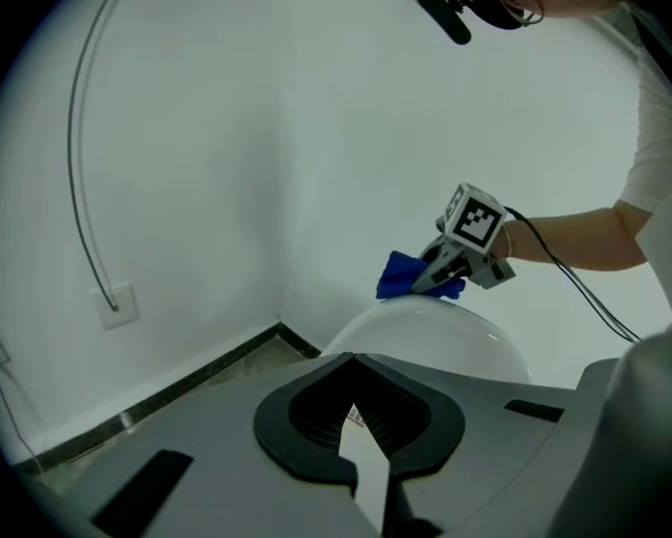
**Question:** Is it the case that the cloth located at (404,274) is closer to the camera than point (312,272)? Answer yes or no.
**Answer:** Yes.

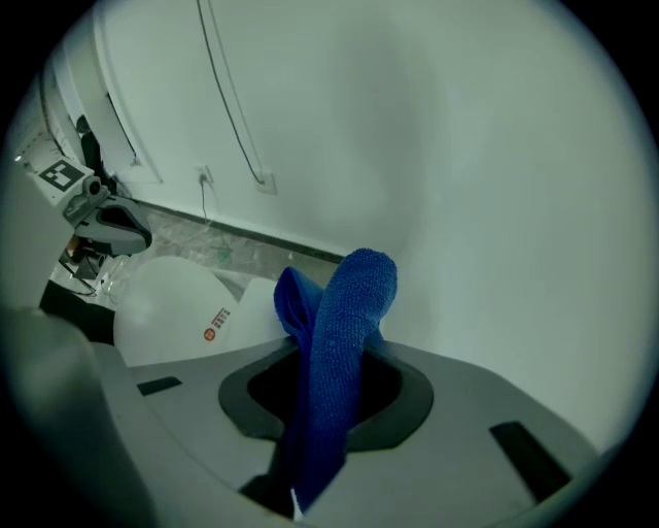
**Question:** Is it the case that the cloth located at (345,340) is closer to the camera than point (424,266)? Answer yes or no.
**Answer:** Yes.

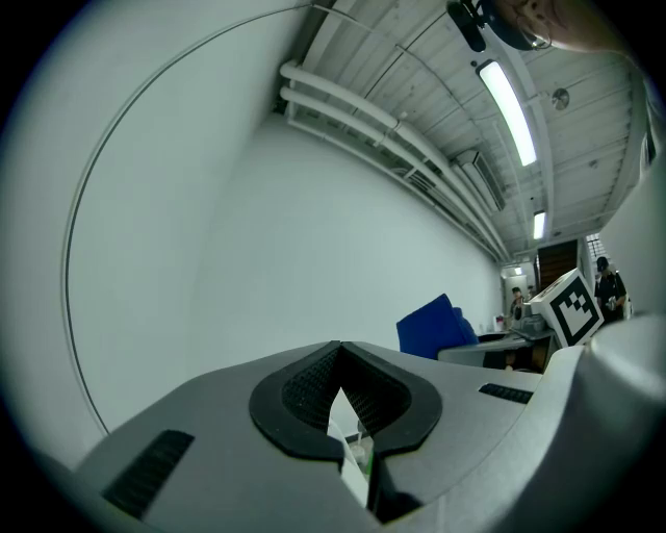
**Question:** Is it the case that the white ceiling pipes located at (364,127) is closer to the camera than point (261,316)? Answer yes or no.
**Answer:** No.

